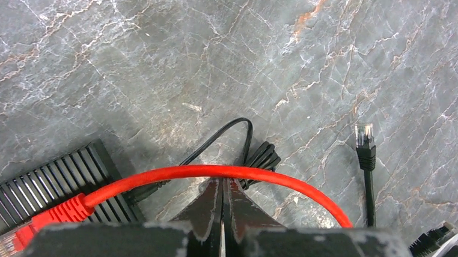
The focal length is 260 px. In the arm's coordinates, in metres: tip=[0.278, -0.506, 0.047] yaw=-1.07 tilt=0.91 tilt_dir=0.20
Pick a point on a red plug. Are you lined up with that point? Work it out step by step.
Red plug: at (71, 211)
Spot straight below the gripper: (206, 170)
Gap right in the image ≈ -0.079 m
Gap up in the image ≈ -0.015 m
Image right, in the arm's axes = (cos(yaw), sin(yaw)) = (cos(-1.07), sin(-1.07)) = (0.480, -0.877)
Image up, in the arm's axes = (-sin(yaw), cos(yaw)) = (0.877, 0.480)
Move = gap right × image right + gap up × image up = -0.079 × (0.480, -0.877) + (-0.015) × (0.877, 0.480) = (-0.051, 0.062) m
Target = tip + move = (0.278, -0.506) + (-0.051, 0.062) = (0.227, -0.444) m
Distance to move = √((-0.051)² + 0.062²) = 0.080 m
Lined up (within 0.02 m)? 0.080 ≥ 0.02, so no
